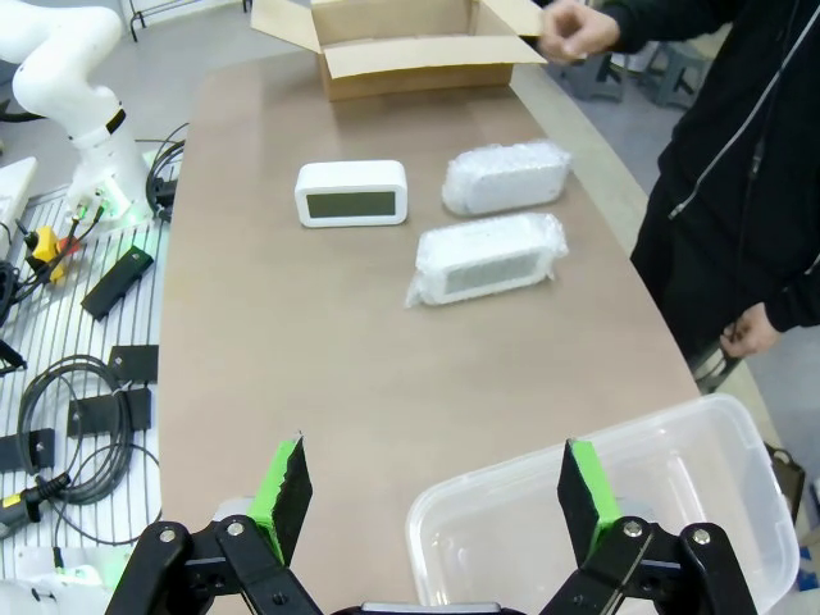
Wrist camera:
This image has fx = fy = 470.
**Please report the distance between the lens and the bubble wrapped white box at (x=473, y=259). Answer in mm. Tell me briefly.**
463 mm, roughly.

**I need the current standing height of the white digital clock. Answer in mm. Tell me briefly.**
It stands 71 mm high.

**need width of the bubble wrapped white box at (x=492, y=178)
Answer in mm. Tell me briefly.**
Looks like 84 mm.

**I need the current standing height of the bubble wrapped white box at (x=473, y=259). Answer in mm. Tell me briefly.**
I'd say 81 mm.

